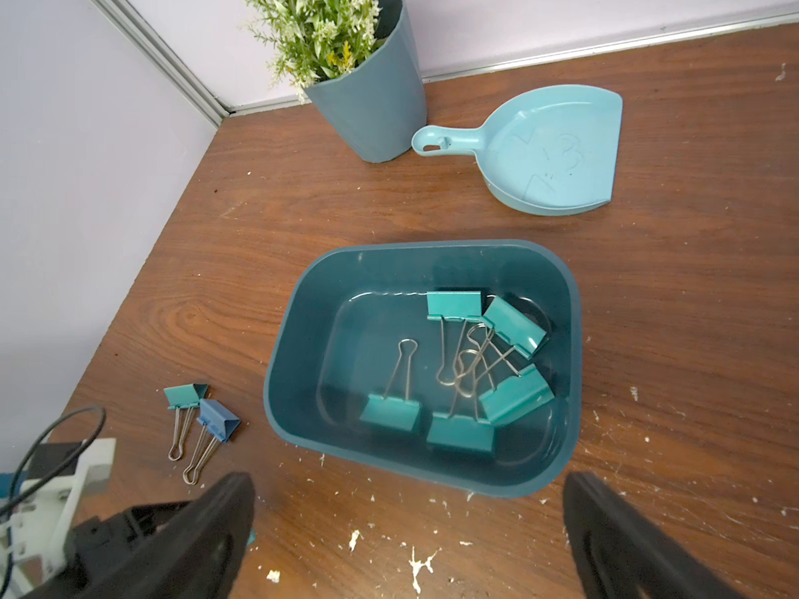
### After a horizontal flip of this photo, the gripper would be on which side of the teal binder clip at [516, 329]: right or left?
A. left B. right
B

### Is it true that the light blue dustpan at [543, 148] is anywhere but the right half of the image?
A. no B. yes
A

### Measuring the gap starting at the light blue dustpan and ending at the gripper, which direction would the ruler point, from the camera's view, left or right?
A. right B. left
B

